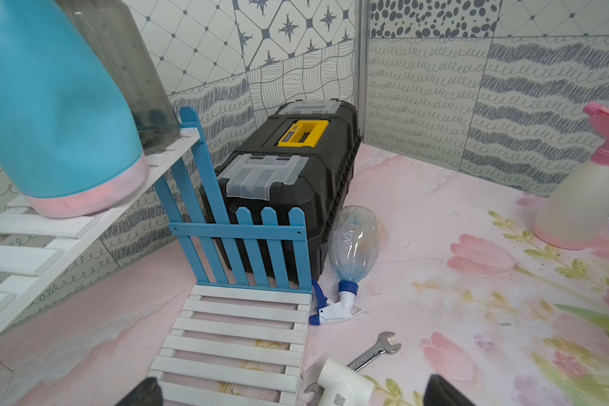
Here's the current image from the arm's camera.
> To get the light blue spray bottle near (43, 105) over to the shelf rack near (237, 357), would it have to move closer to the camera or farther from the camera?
Farther
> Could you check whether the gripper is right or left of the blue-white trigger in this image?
Left
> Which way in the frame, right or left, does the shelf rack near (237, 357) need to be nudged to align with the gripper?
Right
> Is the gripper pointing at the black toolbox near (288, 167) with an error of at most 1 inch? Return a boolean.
True
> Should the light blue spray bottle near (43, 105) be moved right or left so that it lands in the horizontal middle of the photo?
Right
